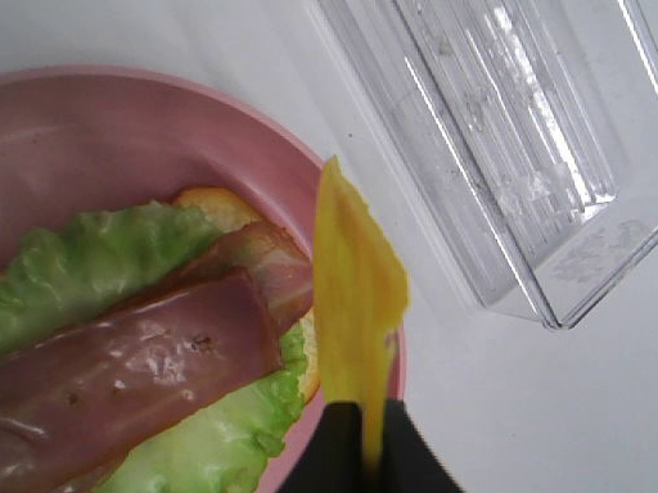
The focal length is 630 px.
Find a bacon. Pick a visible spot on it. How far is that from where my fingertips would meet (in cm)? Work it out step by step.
Where the fingertips would meet: at (359, 446), depth ≈ 12.1 cm
Bacon: at (58, 410), depth ≈ 19.3 cm
Forward = object depth - fingertip depth = 19.3 - 12.1 = 7.2 cm
Right of the fingertips ≈ -9.1 cm
Down from the fingertips ≈ 0.8 cm
Distance = sqrt(forward^2 + right^2 + down^2) = sqrt(7.2^2 + (-9.1)^2 + 0.8^2) = 11.6 cm
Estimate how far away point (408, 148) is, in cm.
30.2
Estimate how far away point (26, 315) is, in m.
0.194
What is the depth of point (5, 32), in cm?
22.1
